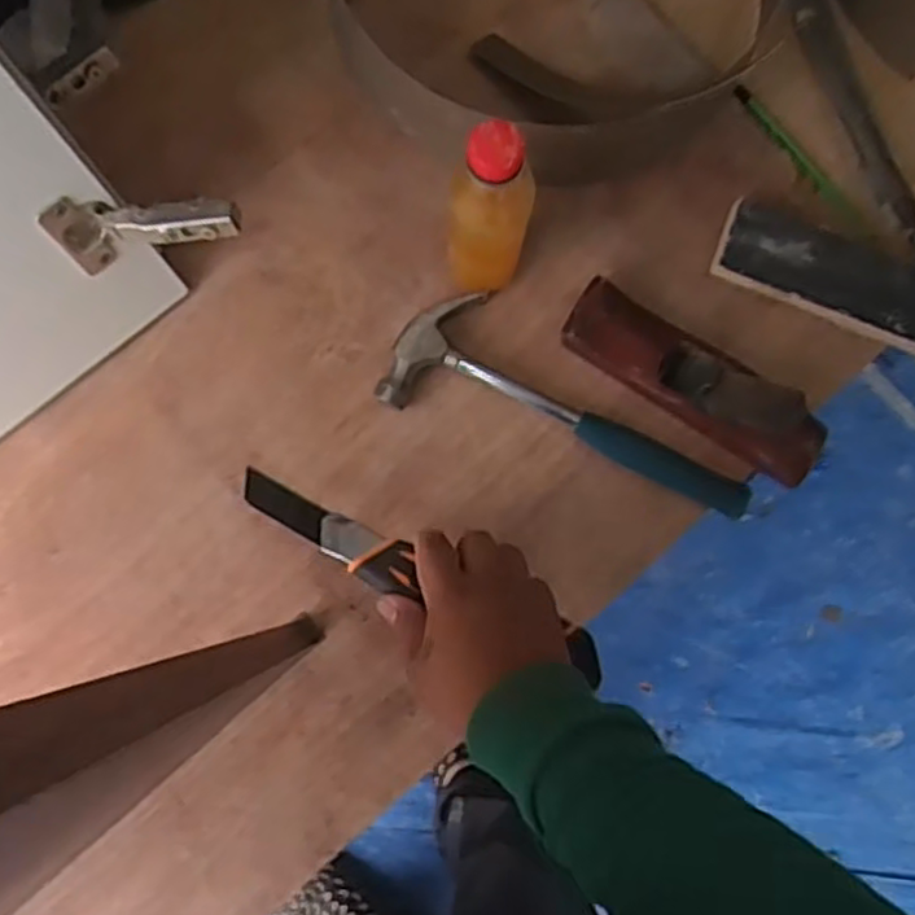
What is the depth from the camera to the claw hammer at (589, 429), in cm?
61.4
